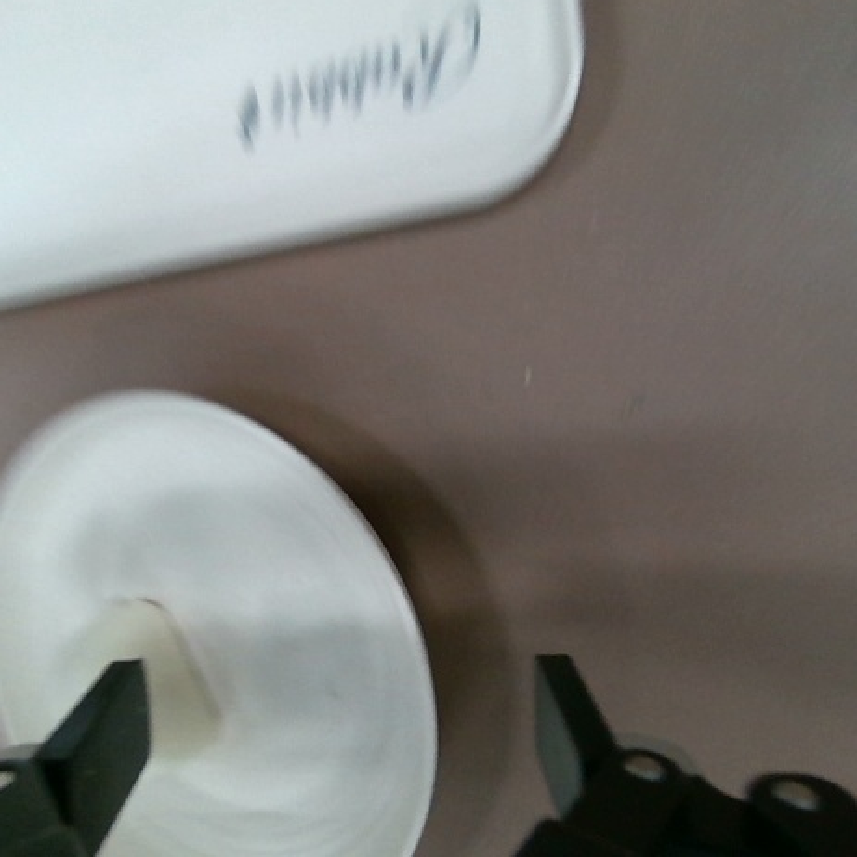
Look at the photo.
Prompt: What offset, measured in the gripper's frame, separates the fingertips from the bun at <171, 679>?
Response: 2.6 inches left, then 1.9 inches down, then 3.6 inches forward

